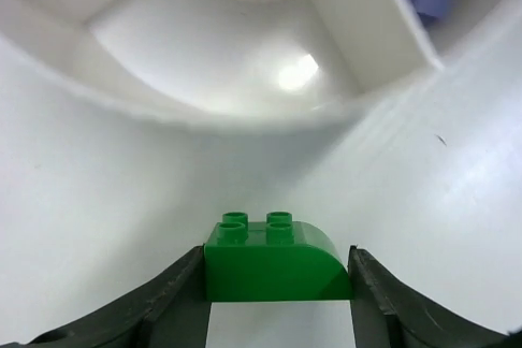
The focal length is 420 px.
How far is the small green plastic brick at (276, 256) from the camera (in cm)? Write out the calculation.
Physical size ≈ 4.1 cm
Edges: (205, 256), (337, 256)
Size in the image = 337 - 205 = 132 px
Depth = focal length × physical size / size in the image = 420 × 4.1 / 132 = 13.0 cm
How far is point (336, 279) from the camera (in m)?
0.133
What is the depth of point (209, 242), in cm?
13.6
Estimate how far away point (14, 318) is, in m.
0.188
